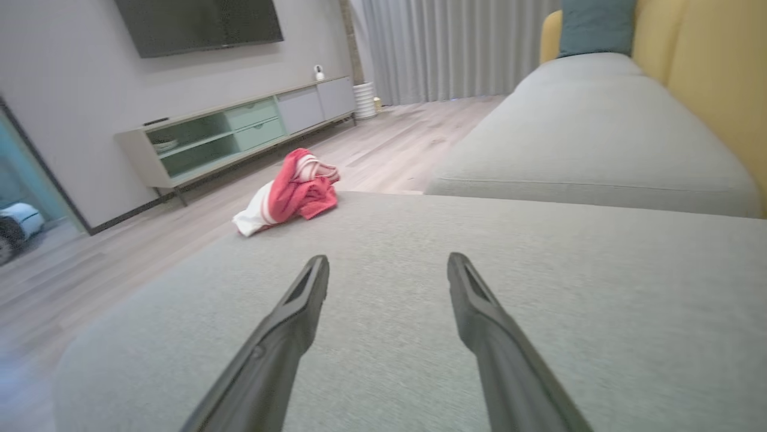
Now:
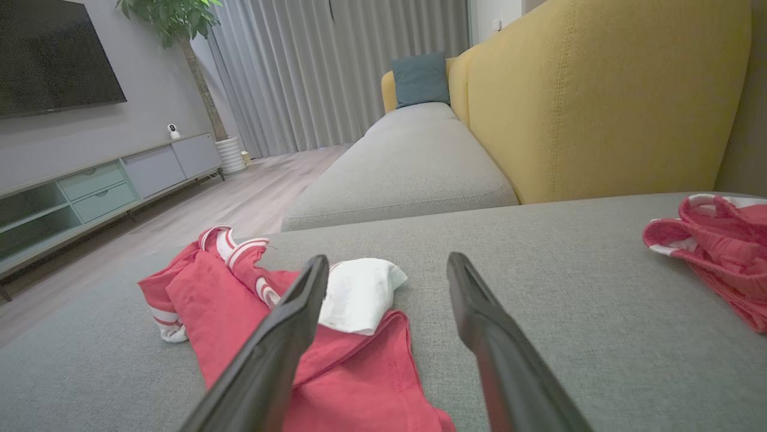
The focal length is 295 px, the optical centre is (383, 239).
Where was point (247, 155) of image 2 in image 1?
[378, 101]
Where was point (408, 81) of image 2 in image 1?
[580, 24]
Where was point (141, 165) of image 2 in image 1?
[290, 104]
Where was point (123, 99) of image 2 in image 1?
[281, 39]
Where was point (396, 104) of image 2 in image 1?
[558, 53]
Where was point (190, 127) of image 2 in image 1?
[333, 69]
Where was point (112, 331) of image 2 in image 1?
[283, 274]
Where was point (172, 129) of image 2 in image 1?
[318, 71]
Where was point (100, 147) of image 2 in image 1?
[260, 83]
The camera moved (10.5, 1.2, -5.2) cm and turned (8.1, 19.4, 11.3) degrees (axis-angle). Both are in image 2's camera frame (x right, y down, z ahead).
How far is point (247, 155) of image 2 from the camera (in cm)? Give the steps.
Match in image 1: (378, 101)
Lens distortion: small
Corrected for the turn = (378, 101) rotated by (-8.1, -19.4, -11.3) degrees = (253, 154)
Disparity in x = 253 - 247 = 6 px, too small to triangulate
Depth: about 363.0 cm
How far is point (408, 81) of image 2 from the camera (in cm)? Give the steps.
Match in image 1: (580, 24)
Lens distortion: too large to triangulate
Depth: about 251.8 cm
